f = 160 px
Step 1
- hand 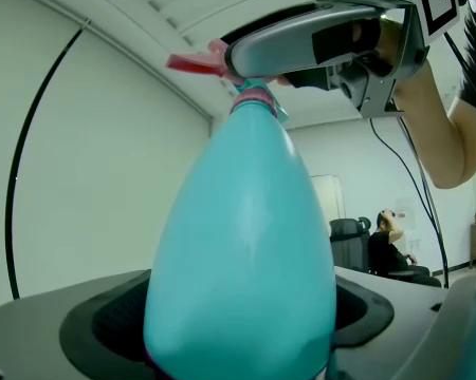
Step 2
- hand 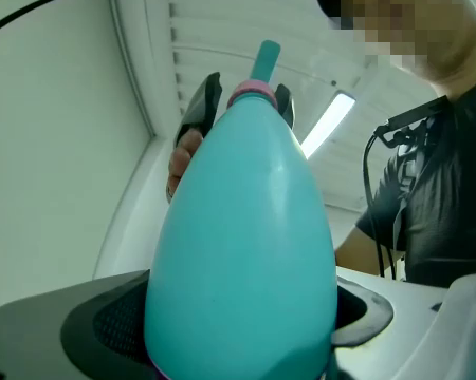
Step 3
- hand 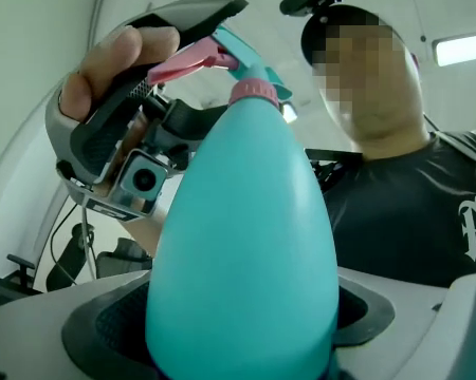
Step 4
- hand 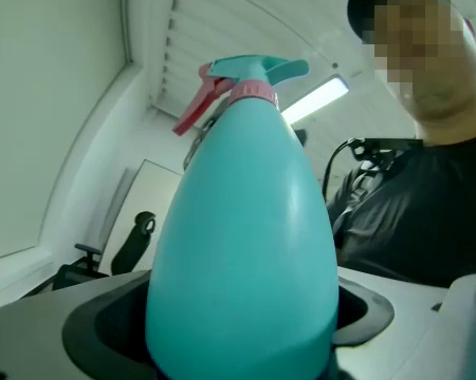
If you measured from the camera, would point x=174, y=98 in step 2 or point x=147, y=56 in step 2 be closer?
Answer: point x=147, y=56 in step 2
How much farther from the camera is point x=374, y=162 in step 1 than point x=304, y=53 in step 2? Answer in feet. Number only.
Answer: 3.1
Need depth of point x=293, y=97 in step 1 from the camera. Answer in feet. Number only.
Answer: 7.1
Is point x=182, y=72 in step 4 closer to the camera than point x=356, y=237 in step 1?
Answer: No.
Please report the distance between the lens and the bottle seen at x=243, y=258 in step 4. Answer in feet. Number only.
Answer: 0.2
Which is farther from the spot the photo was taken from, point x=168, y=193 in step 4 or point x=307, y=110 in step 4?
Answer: point x=168, y=193 in step 4
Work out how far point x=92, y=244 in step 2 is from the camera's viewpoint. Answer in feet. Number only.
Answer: 3.9
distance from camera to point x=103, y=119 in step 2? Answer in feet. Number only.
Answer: 3.4
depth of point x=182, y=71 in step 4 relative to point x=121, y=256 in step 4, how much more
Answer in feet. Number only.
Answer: 2.2
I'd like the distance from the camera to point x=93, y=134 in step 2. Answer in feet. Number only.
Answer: 3.2
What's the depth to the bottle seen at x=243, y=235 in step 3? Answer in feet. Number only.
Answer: 0.2
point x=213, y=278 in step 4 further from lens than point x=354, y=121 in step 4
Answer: No.
